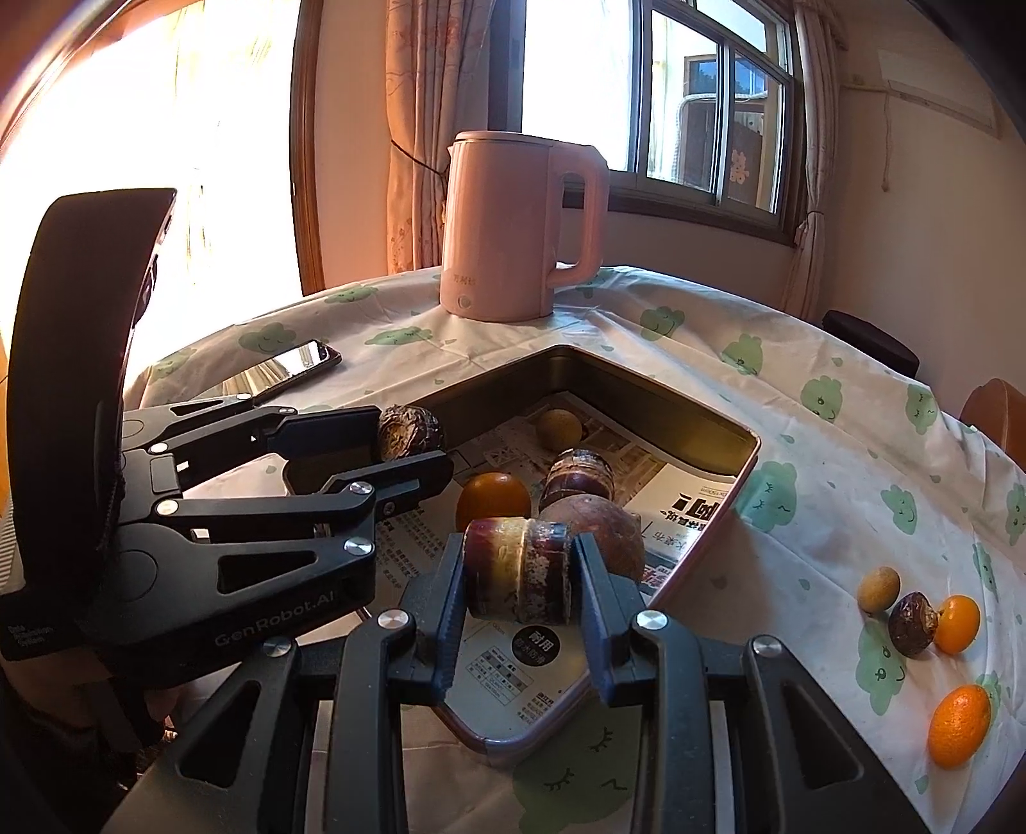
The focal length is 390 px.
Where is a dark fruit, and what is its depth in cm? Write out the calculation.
Location: (614, 528)
Edges: (563, 498), (644, 560)
Span in the image = √((644 − 563)² + (560 − 498)²) = 102 px
True span ≈ 3.9 cm
Depth = focal length × true span ÷ span in the image = 390 × 3.9 ÷ 102 = 14.9 cm
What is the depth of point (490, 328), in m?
0.403
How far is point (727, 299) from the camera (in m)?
0.367
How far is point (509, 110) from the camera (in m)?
0.842
